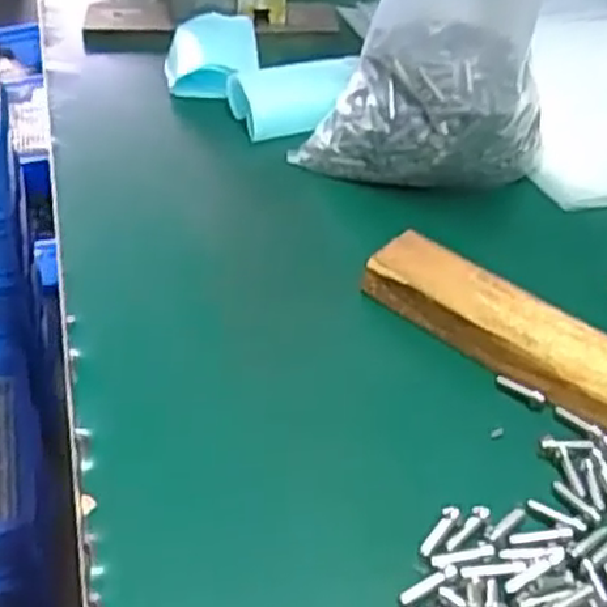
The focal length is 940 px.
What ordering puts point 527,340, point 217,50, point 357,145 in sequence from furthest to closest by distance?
point 217,50 > point 357,145 > point 527,340

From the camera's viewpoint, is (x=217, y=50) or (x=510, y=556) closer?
(x=510, y=556)

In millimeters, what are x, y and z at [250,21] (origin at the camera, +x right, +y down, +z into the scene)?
(-43, -227, 749)

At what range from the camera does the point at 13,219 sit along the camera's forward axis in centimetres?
115.0

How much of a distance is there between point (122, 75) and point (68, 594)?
64.0cm

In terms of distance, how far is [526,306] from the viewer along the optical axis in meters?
0.486

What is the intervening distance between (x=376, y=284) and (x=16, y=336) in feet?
2.797

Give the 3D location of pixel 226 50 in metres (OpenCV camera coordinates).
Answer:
(-0.061, -0.201, 0.739)

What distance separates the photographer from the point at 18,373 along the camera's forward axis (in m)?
1.288

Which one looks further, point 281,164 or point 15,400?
point 15,400

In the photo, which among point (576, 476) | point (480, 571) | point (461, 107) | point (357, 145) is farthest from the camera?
point (357, 145)

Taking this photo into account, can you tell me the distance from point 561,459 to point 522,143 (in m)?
0.230

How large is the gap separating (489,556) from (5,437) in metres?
0.903

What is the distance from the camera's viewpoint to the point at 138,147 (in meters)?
0.654

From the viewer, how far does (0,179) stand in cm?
110.7

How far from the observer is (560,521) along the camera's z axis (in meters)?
0.404

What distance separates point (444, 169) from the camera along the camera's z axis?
582mm

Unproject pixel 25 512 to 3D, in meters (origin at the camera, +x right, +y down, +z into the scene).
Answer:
(-0.315, 0.236, 1.068)

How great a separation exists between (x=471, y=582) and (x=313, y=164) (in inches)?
12.72

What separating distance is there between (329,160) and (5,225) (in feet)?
2.169

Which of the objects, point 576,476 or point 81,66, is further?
point 81,66

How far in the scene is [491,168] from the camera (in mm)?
586

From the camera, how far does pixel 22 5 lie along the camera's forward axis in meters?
2.394
